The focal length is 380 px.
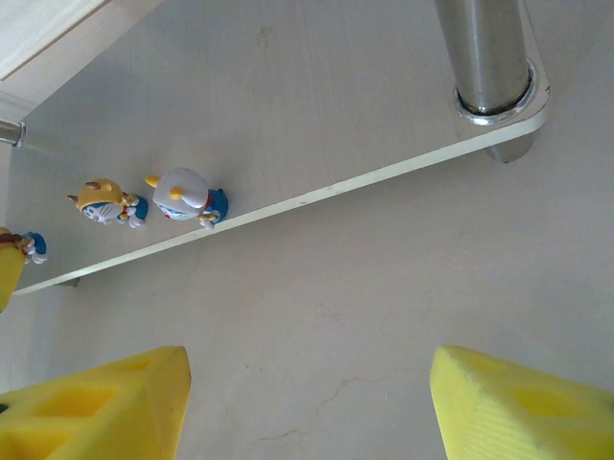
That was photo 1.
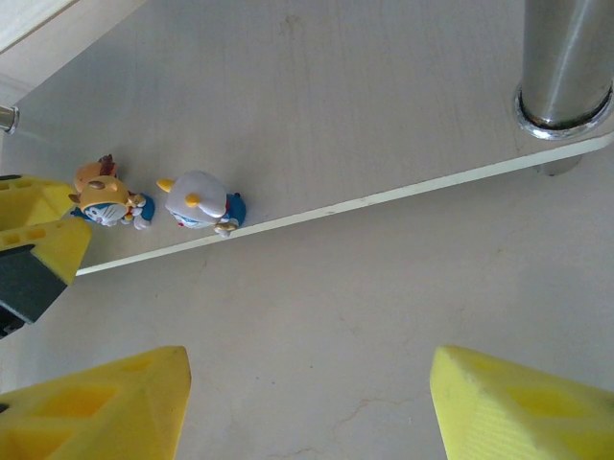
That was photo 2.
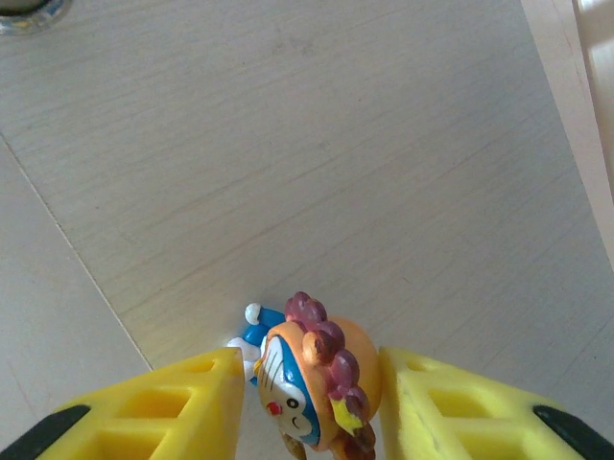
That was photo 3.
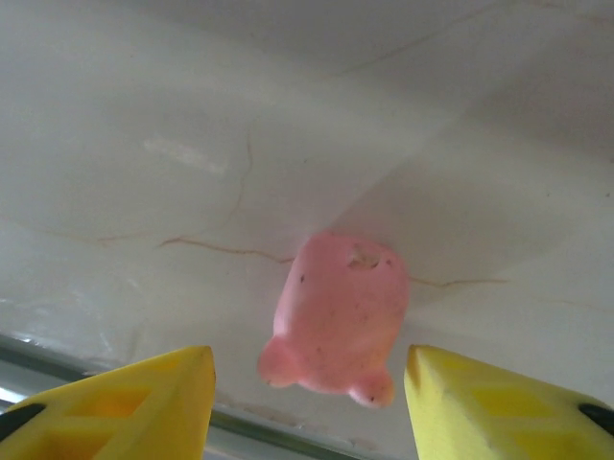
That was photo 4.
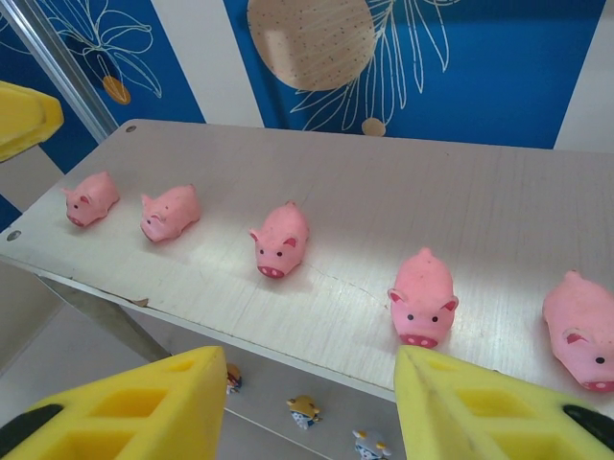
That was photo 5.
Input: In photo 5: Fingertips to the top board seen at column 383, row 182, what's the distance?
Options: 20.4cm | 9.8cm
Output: 20.4cm
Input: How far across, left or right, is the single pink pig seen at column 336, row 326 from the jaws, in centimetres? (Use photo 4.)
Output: Right 0.6cm.
